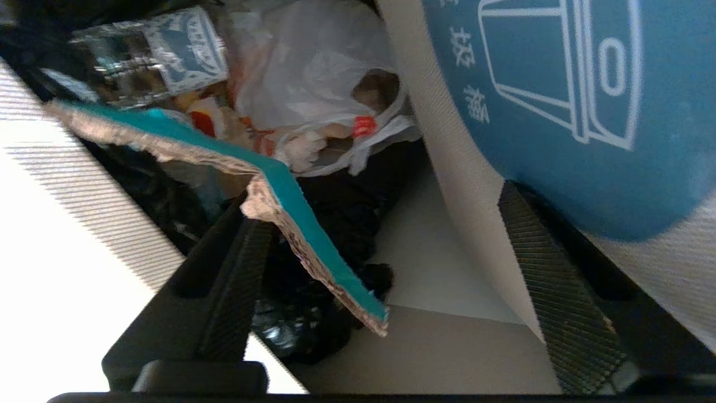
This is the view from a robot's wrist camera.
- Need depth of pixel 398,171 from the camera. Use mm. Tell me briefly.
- The z-distance from the camera to pixel 398,171 is 500 mm.
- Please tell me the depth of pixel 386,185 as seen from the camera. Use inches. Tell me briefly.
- From the viewpoint of this photo, pixel 386,185 is 19.2 in away.
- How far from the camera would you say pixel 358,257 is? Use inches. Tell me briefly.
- The distance from the camera to pixel 358,257 is 15.9 in.
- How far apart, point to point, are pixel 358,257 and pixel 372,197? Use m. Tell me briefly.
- The direct distance between pixel 358,257 and pixel 372,197 works out to 0.098 m.
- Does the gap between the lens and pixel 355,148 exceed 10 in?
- yes
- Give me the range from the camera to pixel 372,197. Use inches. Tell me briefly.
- Pixel 372,197 sits 18.6 in from the camera.
